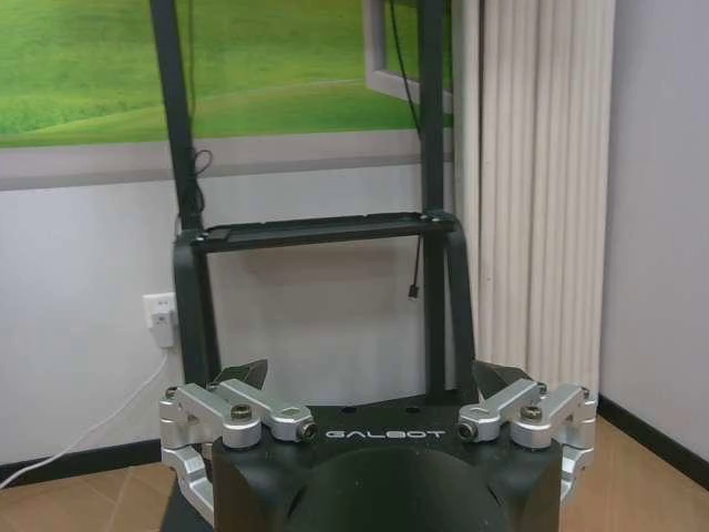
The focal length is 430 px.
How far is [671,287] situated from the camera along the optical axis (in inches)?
36.80

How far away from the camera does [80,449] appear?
1047 millimetres

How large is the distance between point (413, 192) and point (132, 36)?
27.74 inches

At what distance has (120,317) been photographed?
0.999 m

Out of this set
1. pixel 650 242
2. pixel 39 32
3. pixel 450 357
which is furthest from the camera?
pixel 450 357

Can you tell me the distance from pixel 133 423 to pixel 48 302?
13.94 inches

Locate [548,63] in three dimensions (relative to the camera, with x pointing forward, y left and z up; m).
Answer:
(0.937, -0.440, 0.451)

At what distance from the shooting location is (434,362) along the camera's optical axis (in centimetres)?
103.6

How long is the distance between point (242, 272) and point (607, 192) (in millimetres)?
921

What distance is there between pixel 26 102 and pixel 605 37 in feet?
4.062

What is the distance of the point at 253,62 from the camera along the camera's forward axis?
94.2 centimetres

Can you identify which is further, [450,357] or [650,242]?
[450,357]

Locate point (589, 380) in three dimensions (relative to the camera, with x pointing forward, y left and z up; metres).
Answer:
(1.120, -0.631, -0.291)

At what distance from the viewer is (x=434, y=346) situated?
1.027 metres

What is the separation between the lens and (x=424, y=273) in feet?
3.311

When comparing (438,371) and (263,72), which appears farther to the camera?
(438,371)

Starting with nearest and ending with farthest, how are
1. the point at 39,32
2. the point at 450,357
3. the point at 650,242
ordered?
the point at 39,32, the point at 650,242, the point at 450,357

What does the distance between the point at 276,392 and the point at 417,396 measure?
383 millimetres

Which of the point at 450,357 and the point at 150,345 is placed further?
the point at 450,357

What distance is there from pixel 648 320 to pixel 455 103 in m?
0.678

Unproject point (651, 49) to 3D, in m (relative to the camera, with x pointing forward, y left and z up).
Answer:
(0.912, -0.649, 0.470)

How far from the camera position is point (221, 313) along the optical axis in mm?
1048

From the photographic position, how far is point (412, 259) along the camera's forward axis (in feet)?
3.684
